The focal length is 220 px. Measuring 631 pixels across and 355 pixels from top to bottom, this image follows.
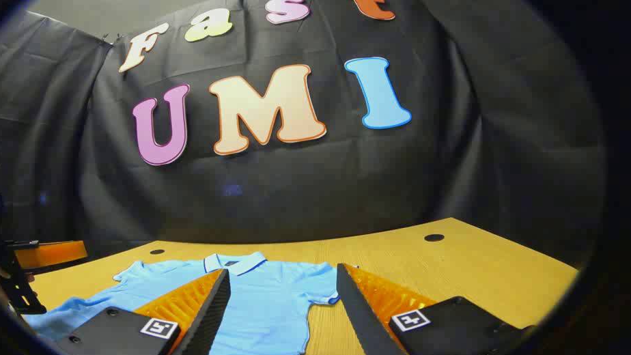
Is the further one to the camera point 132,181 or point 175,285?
point 132,181

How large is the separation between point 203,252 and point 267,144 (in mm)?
431

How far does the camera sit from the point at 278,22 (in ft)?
2.149

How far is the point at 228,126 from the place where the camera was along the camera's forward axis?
0.632m

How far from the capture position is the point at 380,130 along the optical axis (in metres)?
0.653

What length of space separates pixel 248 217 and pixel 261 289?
0.345 metres

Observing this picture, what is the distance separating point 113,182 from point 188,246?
451 mm

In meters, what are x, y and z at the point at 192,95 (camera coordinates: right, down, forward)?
(-0.416, -0.330, 0.624)

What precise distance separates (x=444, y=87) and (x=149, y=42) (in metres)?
1.273

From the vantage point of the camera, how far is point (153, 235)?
0.643 metres

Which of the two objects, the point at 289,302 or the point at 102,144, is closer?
the point at 289,302

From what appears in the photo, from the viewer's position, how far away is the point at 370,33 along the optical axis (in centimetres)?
65.2

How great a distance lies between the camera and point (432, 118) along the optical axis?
25.74 inches

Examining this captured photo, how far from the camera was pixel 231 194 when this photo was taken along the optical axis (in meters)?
0.649

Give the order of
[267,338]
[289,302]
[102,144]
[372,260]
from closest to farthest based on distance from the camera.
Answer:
1. [267,338]
2. [289,302]
3. [372,260]
4. [102,144]

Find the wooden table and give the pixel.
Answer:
[458,271]

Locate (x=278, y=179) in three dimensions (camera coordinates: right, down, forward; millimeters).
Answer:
(-111, 6, 649)

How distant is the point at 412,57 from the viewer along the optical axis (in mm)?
652
